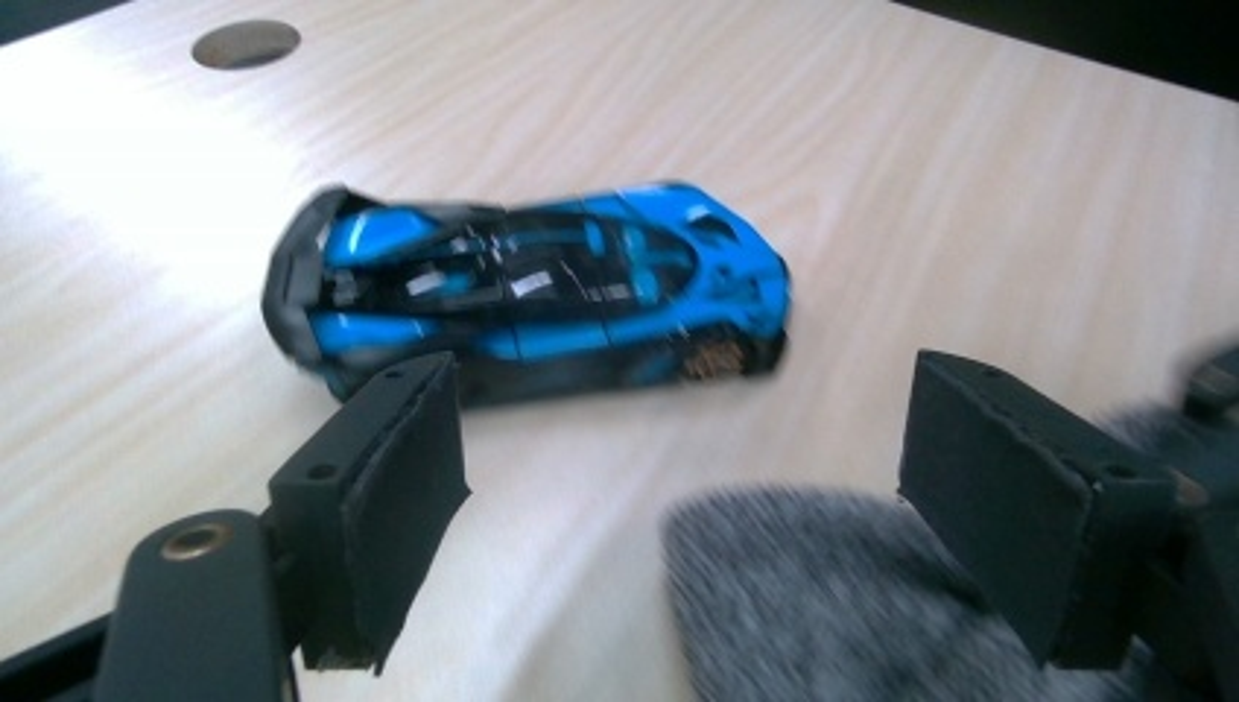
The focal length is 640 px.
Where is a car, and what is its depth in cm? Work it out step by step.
Position in the image: (618, 288)
Endpoints: (264, 299), (787, 290)
Size in pixels = √((787 - 264)² + (299 - 290)²) = 523 px
Actual size ≈ 14.8 cm
Depth = focal length · actual size / size in pixels = 640 · 14.8 / 523 = 18.1 cm
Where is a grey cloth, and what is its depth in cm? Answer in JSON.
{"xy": [831, 609], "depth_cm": 14.7}
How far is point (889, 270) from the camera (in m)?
0.227
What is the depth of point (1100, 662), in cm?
6.7
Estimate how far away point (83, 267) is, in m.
0.216
